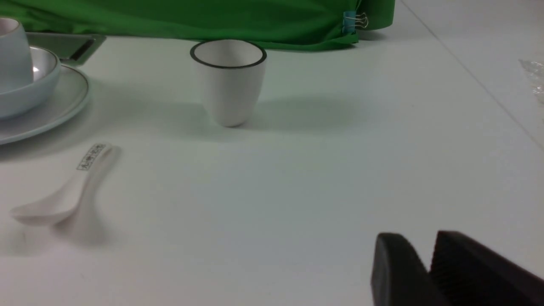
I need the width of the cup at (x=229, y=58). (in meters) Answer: Approx. 0.069 m.
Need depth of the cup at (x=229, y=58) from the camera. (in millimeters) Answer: Approx. 419 mm.
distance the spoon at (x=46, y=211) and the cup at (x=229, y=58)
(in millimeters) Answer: Approx. 229 mm.
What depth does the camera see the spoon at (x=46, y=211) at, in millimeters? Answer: Approx. 302 mm.
